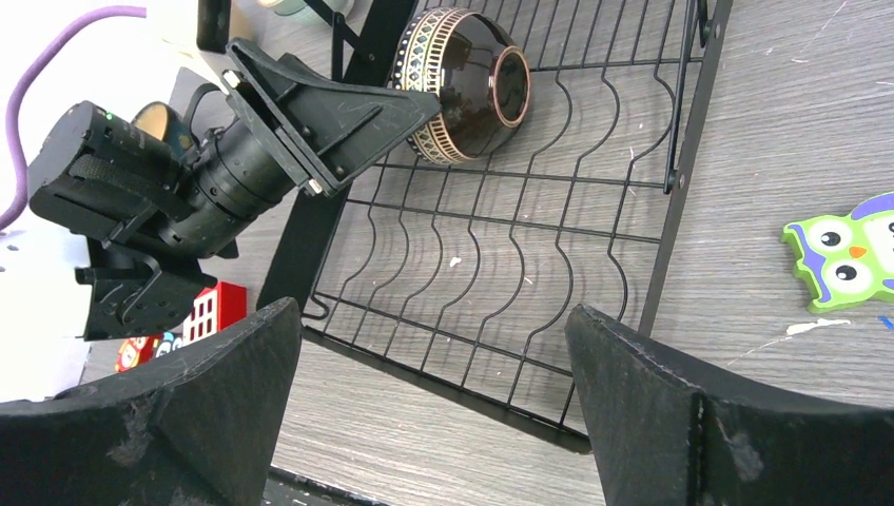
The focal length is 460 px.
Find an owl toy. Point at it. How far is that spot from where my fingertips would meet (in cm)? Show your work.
Where the fingertips would meet: pixel (432, 314), depth ≈ 14.9 cm
Owl toy: pixel (842, 245), depth ≈ 23.1 cm
Ahead = object depth - fingertip depth = 23.1 - 14.9 = 8.2 cm
Right of the fingertips ≈ 20.9 cm
Down from the fingertips ≈ -2.5 cm
Total distance = √(ahead² + right² + down²) = √(8.2² + 20.9² + (-2.5)²) = 22.6 cm
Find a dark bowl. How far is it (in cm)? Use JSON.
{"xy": [461, 62], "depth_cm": 28.7}
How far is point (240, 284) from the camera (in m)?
0.510
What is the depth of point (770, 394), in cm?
7.5
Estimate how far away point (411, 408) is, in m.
0.356
